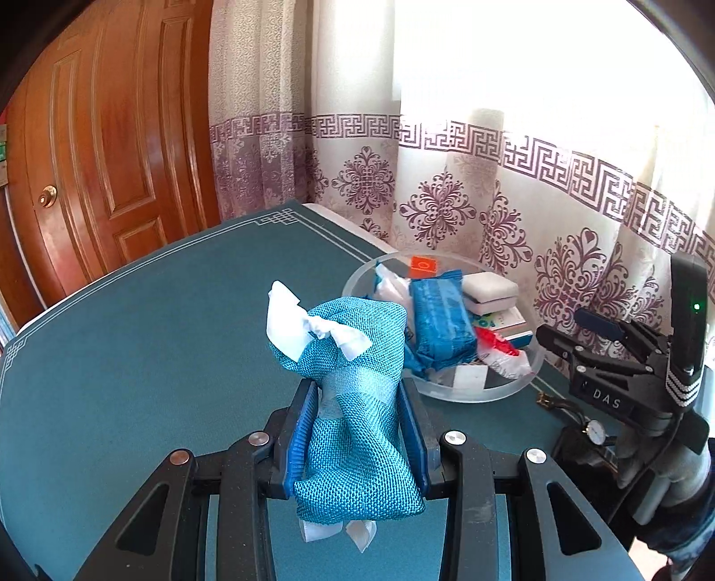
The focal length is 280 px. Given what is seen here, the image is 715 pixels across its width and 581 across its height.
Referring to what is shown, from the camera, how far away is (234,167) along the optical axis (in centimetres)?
48.1

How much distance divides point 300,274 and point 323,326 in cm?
26.3

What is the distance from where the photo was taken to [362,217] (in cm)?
55.9

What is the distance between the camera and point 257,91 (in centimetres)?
39.3

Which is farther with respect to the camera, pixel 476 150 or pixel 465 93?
pixel 476 150

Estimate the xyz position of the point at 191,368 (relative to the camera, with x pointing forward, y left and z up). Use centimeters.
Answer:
(23.7, 17.0, -5.5)

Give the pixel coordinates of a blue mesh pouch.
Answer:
(361, 439)

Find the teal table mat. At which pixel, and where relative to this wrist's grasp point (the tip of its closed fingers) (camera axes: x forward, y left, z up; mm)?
(134, 357), offset (105, 259, -15)

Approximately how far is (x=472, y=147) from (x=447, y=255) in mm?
175

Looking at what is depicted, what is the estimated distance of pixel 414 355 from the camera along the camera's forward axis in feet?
0.67

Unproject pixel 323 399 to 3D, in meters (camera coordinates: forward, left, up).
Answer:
(0.105, 0.014, -0.034)

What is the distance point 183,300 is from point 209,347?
104 mm

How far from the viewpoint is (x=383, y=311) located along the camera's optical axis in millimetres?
130

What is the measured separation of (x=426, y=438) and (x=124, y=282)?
491 mm

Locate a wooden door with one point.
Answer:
(111, 134)

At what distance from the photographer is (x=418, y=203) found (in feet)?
1.19

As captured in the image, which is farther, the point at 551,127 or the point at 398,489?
the point at 551,127

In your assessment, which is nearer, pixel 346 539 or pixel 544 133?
pixel 346 539

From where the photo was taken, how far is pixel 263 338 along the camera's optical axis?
275 mm

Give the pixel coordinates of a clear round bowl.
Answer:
[527, 379]

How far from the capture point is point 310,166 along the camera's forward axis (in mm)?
594
